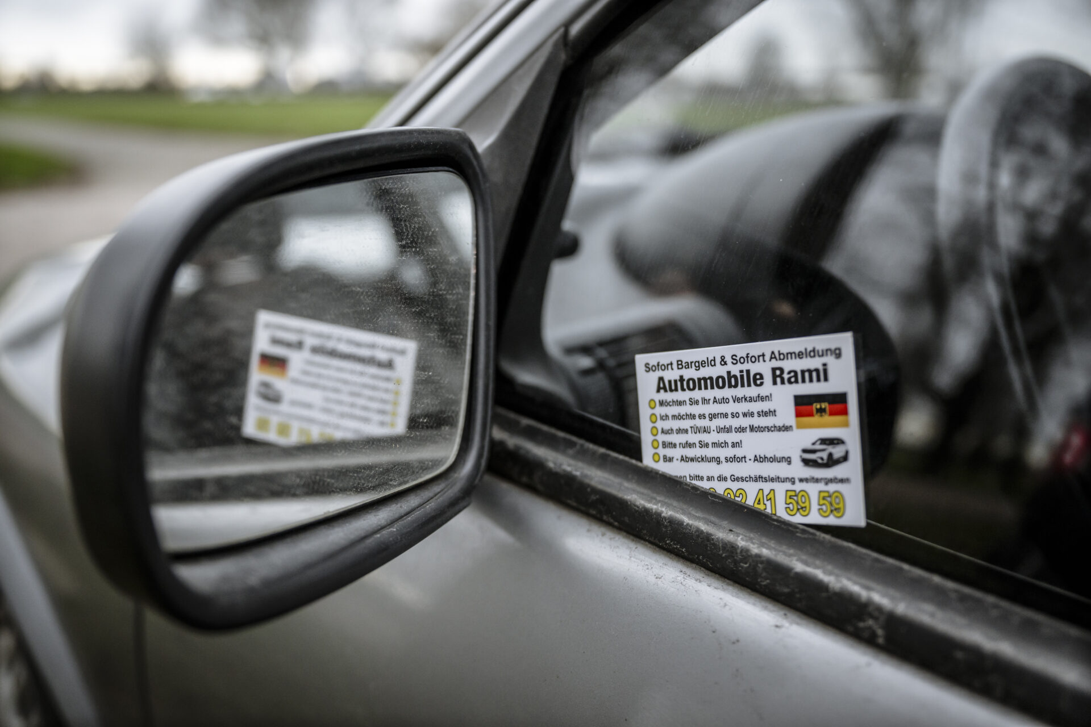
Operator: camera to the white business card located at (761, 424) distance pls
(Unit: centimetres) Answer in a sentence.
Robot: Its depth is about 37 centimeters.
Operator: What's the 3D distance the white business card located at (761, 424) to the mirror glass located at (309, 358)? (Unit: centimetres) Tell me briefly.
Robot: Best guess: 19 centimeters.
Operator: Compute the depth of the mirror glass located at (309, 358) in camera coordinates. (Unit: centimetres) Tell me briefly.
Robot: Close to 44 centimeters.
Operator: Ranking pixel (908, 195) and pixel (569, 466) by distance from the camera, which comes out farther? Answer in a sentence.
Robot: My answer is pixel (908, 195).
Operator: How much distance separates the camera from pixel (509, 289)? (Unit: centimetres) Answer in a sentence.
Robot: I'd say 46 centimeters.
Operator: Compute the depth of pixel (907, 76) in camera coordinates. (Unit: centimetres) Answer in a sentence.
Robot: It's about 47 centimeters away.
